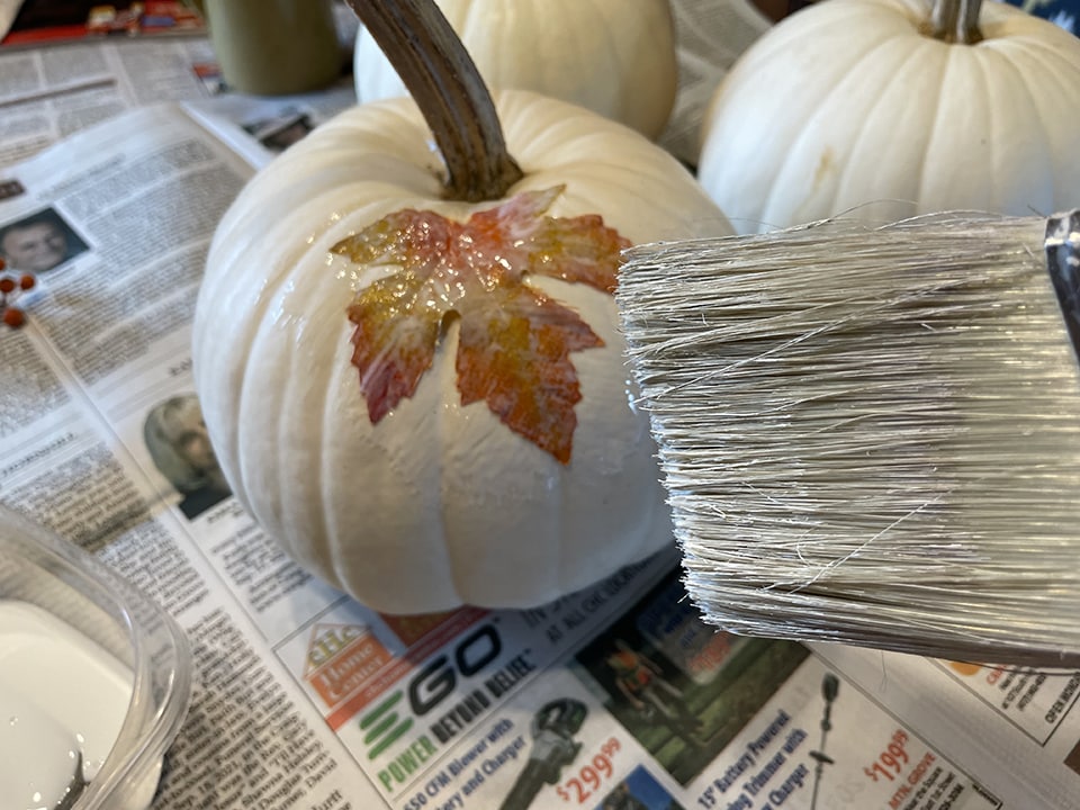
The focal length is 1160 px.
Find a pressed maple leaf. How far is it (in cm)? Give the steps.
Position in the image: (485, 309)
Edges: (354, 300), (611, 291)
Size in pixels = √((611 - 354)² + (300 - 291)²) = 257 px
True size ≈ 6.2 cm
Distance from the camera = focal length × true size / size in pixels = 1160 × 6.2 / 257 = 28.0 cm
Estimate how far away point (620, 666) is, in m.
0.332
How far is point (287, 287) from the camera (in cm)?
29.0
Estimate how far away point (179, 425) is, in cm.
40.0
